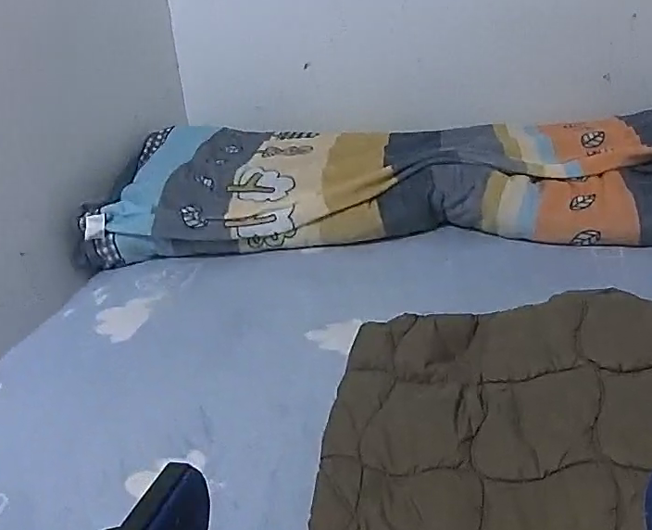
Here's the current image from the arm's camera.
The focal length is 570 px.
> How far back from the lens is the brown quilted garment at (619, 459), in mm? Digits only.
349
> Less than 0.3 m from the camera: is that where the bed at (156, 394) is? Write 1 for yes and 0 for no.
0
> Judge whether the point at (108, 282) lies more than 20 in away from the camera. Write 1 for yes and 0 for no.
1
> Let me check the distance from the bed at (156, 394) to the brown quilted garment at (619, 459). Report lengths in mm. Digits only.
549
